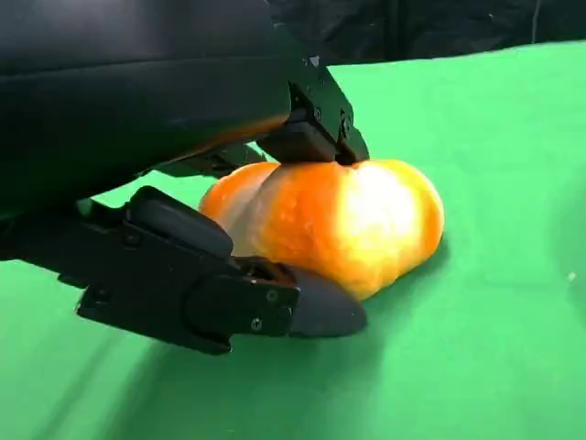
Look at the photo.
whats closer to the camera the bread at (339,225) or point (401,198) Looks like the bread at (339,225).
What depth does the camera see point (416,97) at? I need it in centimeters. 30.4 cm.
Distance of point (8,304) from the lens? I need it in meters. That's 0.191 m.
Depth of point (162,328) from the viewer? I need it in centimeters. The depth is 8.3 cm.
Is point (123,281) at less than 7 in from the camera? yes
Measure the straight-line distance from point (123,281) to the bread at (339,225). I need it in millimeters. Estimated: 64 mm.
